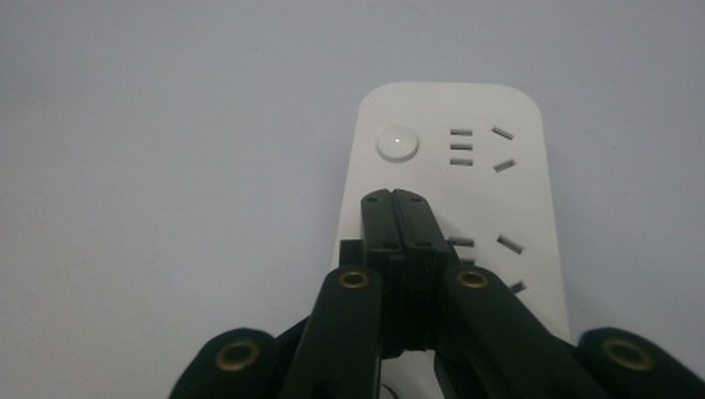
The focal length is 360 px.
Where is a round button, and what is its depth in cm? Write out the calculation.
Location: (398, 142)
Opposite edges: (378, 144), (418, 144)
Apparent size = 418 - 378 = 40 px
Actual size ≈ 1.4 cm
Distance = focal length * actual size / apparent size = 360 * 1.4 / 40 = 12.6 cm
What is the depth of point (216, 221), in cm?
15.8
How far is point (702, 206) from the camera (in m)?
0.140
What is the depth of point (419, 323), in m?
0.075
